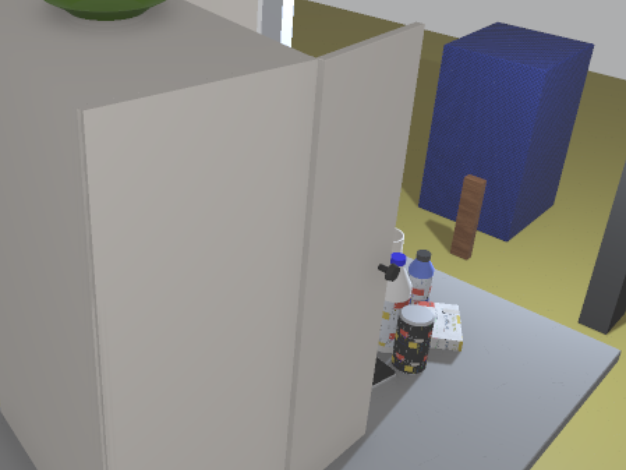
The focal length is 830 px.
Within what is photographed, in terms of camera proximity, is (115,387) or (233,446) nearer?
(115,387)

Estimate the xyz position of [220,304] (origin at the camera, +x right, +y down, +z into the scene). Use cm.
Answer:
(-11.4, 8.7, 102.3)

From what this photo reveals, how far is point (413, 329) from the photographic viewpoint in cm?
155.1

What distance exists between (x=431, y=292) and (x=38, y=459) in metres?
0.928

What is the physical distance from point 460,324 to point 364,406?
39.0cm

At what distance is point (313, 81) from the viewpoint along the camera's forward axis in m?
0.956

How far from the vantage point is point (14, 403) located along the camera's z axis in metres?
1.317

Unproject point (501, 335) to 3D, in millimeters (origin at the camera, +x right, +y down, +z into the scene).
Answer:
(380, 204, 1741)

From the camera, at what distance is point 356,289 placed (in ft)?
4.007

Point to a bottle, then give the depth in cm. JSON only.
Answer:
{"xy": [421, 276], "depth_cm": 176.5}

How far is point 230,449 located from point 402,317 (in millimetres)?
505

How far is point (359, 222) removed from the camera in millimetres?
1151

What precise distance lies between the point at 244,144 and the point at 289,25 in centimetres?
198.3

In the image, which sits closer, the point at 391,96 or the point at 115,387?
the point at 115,387

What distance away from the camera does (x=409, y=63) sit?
1.096 m

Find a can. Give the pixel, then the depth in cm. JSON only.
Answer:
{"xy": [413, 339], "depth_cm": 156.1}

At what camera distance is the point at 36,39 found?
3.117 ft

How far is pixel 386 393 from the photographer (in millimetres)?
1555
